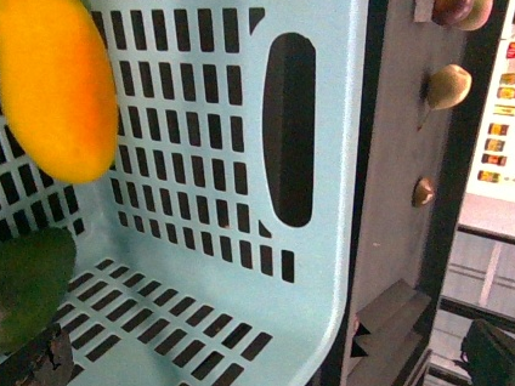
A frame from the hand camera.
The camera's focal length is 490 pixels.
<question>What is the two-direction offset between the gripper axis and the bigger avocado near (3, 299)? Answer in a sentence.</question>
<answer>To line the gripper up with the bigger avocado near (3, 299) in its own frame, it should move 12.7 centimetres to the left and 9.1 centimetres down.</answer>
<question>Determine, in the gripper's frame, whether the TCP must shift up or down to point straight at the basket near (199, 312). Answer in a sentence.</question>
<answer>To aim directly at the basket near (199, 312), the end effector must shift, in its own frame, down.</answer>
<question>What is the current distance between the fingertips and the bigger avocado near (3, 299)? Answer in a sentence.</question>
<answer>Right now, the bigger avocado near (3, 299) is 21.1 centimetres from the gripper tips.</answer>
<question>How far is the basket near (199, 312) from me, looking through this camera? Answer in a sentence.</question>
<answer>The distance from the camera to the basket near (199, 312) is 32.9 centimetres.</answer>
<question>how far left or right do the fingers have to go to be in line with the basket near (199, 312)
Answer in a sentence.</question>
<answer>Seen from the wrist camera, the basket near (199, 312) is offset from the fingertips by 1.9 centimetres to the left.</answer>
